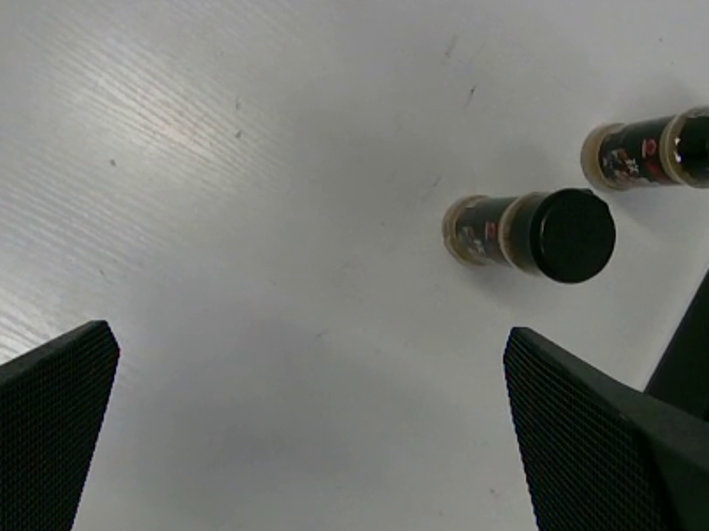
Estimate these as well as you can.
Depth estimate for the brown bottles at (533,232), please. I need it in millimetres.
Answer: Around 289 millimetres.
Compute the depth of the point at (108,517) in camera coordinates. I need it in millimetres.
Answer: Around 353 millimetres.
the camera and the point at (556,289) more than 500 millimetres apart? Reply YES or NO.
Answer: NO.
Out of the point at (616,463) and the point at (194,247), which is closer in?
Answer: The point at (616,463).
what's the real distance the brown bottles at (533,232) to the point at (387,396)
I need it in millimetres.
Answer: Around 140 millimetres.
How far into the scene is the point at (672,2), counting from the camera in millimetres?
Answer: Around 408 millimetres.
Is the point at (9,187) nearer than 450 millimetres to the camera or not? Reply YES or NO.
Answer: YES.
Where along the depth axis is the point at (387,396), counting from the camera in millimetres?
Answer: Around 384 millimetres.
